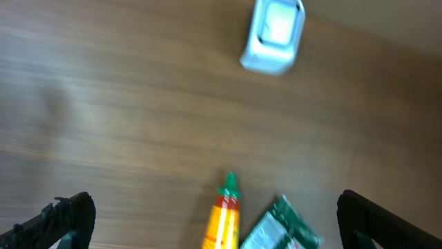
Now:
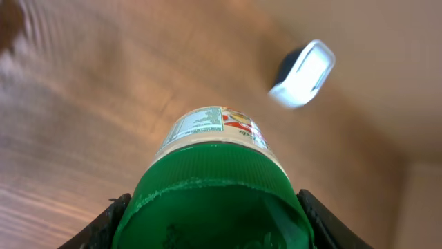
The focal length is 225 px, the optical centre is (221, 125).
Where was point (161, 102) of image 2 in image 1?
[121, 125]
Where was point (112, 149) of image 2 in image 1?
[88, 187]
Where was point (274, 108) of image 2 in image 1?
[254, 81]
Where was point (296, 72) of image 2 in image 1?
[257, 32]
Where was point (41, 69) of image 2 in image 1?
out of view
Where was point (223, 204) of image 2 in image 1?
moved
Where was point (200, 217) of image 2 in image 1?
moved
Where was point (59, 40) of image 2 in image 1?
[3, 107]
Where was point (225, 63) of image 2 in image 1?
[177, 56]
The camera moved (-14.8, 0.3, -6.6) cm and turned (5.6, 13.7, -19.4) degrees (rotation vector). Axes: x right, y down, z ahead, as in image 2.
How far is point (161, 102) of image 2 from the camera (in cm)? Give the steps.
Same point in image 1: (121, 125)
Lens distortion: small
Corrected for the turn = (121, 125) rotated by (-5.6, -13.7, 19.4) degrees = (52, 100)
Parallax in x = 52 − 161 = -109 px
Pixels from centre = 52 − 221 = -169 px
Depth = (focal length × move right − pixels from centre × move ahead) / parallax = (225 × (-14.8) − (-169) × (-6.6)) / (-109) = (-3330 − 1115.4) / (-109) = -4445.4 / (-109) = 40.8 cm
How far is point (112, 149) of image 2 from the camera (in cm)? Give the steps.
Same point in image 1: (88, 187)
Lens distortion: small
Corrected for the turn = (88, 187) rotated by (-5.6, -13.7, 19.4) degrees = (-25, 157)
Parallax in x = -25 − 112 = -137 px
Pixels from centre = -25 − 221 = -246 px
Depth = (focal length × move right − pixels from centre × move ahead) / parallax = (225 × (-14.8) − (-246) × (-6.6)) / (-137) = (-3330 − 1623.6) / (-137) = -4953.6 / (-137) = 36.2 cm
